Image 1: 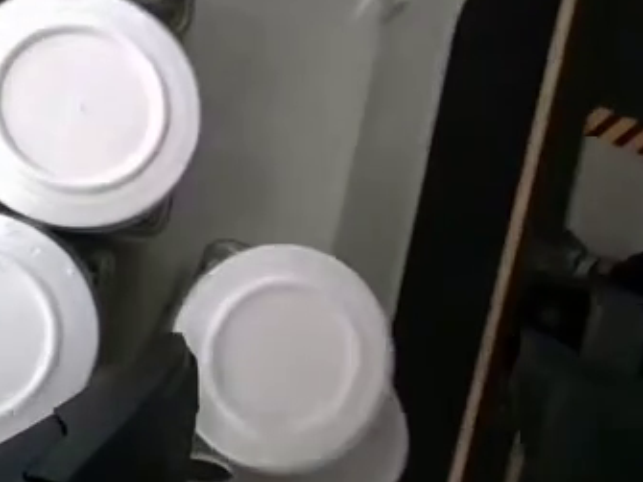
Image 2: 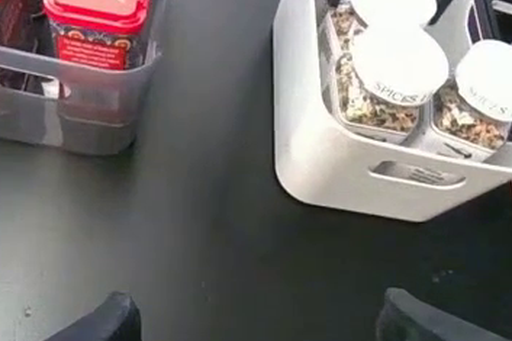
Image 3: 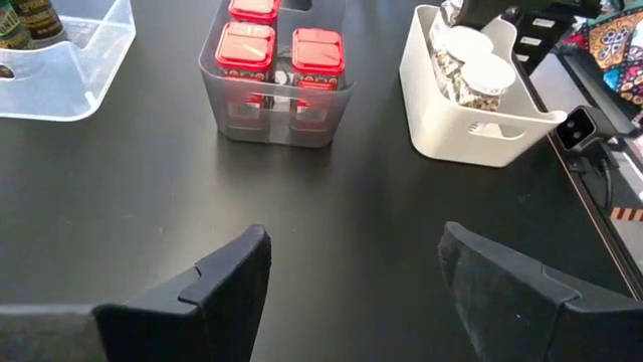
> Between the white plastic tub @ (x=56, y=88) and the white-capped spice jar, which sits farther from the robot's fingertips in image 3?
the white plastic tub
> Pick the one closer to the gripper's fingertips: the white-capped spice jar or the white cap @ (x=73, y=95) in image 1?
the white-capped spice jar
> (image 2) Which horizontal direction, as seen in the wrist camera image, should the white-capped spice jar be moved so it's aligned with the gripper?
left
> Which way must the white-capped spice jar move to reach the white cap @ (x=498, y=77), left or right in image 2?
right
